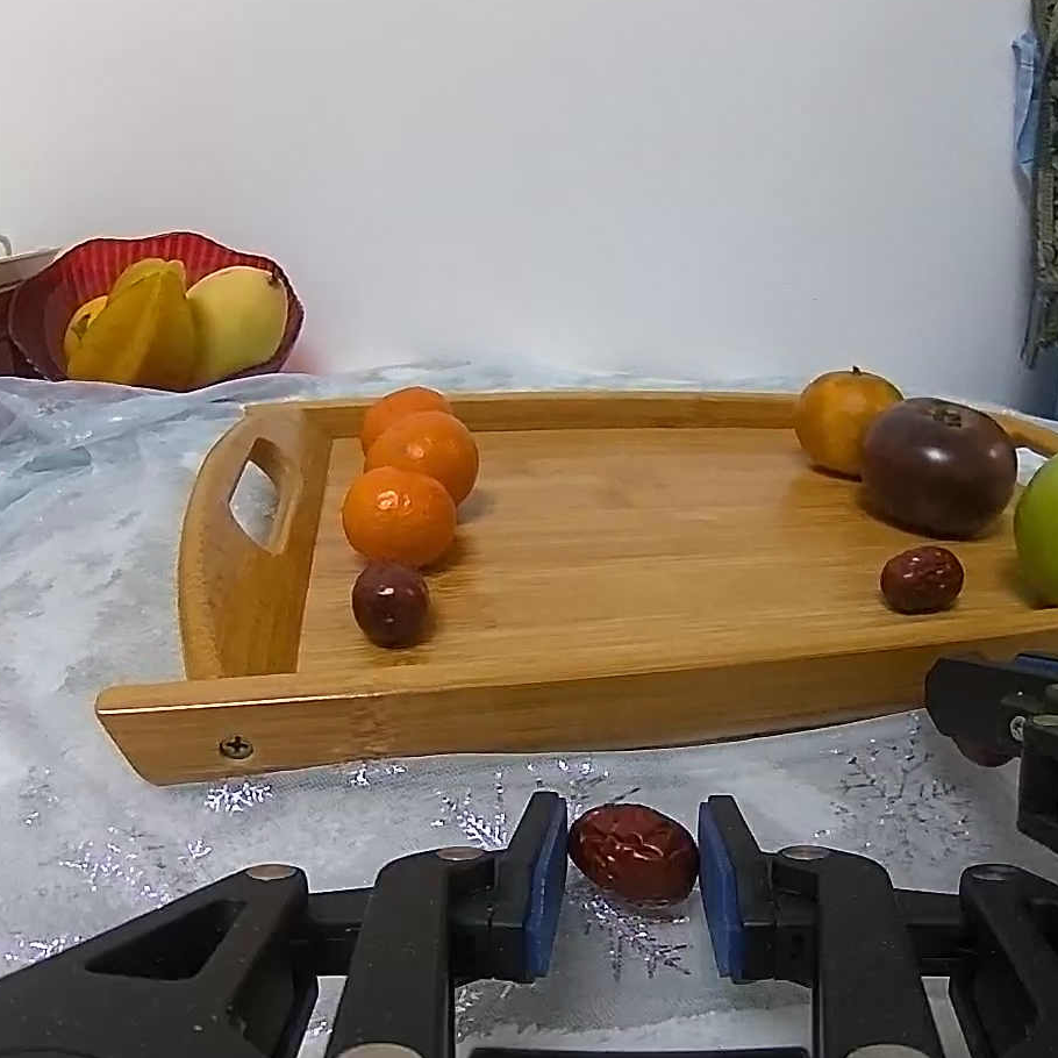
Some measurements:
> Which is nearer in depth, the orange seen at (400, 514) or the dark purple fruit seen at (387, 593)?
the dark purple fruit
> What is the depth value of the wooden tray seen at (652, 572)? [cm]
28.5 cm
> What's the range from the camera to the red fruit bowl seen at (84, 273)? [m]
0.521 m
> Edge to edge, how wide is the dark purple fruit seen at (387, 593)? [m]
0.021 m
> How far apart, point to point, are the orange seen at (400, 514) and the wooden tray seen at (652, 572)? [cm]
8.4 cm
